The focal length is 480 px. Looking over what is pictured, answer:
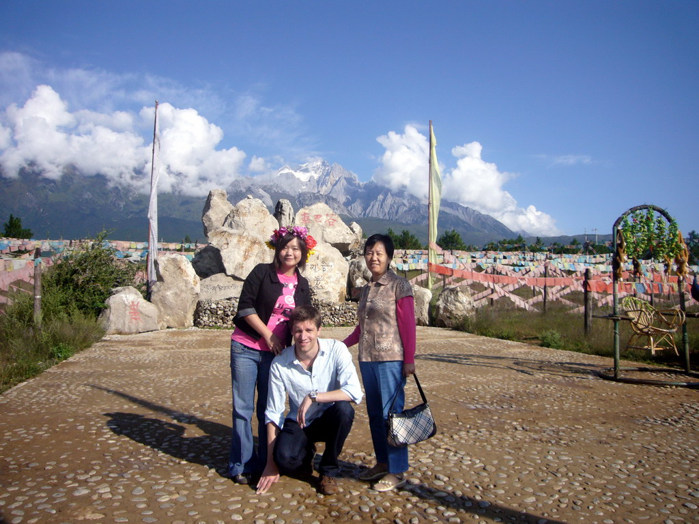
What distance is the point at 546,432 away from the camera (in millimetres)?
4770

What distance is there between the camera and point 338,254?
16.4 meters

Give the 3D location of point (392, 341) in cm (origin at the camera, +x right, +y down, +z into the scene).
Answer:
(32, 58, 347)

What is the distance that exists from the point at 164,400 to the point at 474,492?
4.03 meters

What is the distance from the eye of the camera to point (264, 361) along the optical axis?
3.72 meters

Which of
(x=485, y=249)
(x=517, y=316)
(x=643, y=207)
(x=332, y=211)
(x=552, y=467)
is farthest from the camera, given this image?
(x=485, y=249)

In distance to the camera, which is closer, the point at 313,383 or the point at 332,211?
the point at 313,383

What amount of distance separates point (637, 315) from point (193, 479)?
7085 mm

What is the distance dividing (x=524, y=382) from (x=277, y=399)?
15.8 feet

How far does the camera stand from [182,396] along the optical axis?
6.06m

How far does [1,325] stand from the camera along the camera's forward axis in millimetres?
8820

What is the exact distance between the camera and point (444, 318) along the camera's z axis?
14.1 m

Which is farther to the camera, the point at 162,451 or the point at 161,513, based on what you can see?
the point at 162,451

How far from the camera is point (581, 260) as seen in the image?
32406 mm

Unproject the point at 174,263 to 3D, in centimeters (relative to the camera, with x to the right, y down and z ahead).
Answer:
(-489, 3, 1331)

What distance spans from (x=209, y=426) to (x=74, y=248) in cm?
1044

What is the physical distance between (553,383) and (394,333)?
456 cm

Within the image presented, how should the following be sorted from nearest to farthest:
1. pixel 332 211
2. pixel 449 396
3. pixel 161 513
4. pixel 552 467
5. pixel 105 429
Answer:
pixel 161 513, pixel 552 467, pixel 105 429, pixel 449 396, pixel 332 211

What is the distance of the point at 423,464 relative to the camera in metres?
3.87

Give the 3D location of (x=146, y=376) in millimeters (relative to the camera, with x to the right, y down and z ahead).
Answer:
(-3118, 1755, 7316)

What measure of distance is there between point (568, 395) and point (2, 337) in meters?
9.33

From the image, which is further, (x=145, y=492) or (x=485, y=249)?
(x=485, y=249)

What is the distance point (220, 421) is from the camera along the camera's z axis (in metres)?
5.06
